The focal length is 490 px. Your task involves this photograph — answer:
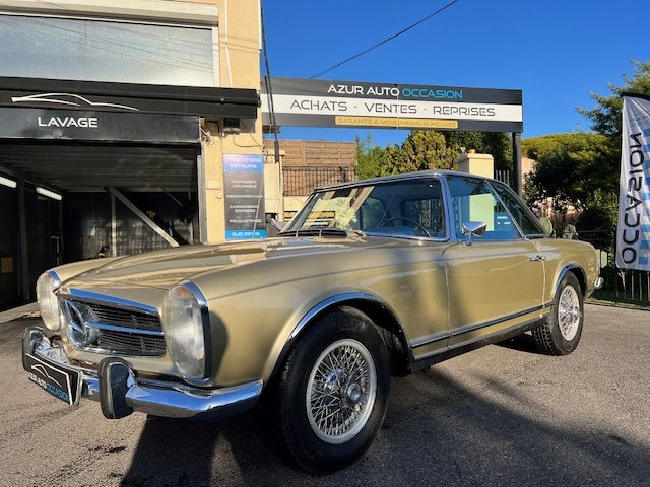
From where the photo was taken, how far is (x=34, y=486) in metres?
2.55

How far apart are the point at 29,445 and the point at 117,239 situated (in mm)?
12383

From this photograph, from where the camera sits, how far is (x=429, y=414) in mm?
3393

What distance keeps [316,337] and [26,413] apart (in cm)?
268

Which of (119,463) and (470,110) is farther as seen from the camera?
(470,110)

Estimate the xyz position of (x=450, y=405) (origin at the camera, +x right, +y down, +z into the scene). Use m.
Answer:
(0.92, 1.19, 3.56)

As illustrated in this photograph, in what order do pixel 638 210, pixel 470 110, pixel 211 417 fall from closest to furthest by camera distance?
1. pixel 211 417
2. pixel 638 210
3. pixel 470 110

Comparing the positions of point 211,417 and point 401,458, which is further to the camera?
point 401,458

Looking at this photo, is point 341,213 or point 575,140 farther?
point 575,140

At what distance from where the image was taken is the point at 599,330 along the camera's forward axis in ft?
19.9

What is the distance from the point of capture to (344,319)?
2.59 metres

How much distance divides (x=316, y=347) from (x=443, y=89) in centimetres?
986

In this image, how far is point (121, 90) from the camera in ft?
24.4

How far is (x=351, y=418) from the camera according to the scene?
2.73 meters

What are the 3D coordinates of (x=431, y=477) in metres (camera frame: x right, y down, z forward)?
(0.55, 1.22, 2.54)

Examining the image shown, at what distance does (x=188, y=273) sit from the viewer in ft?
8.00

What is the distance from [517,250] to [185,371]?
116 inches

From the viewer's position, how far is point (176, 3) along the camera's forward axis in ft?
27.9

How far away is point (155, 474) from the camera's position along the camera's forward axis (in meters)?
2.64

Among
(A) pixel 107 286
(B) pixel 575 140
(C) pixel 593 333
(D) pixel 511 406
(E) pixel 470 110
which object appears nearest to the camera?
(A) pixel 107 286

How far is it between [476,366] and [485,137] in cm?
1898

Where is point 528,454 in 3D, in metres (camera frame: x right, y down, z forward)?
(1.16, 1.20, 2.77)

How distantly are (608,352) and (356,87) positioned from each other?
24.5 ft
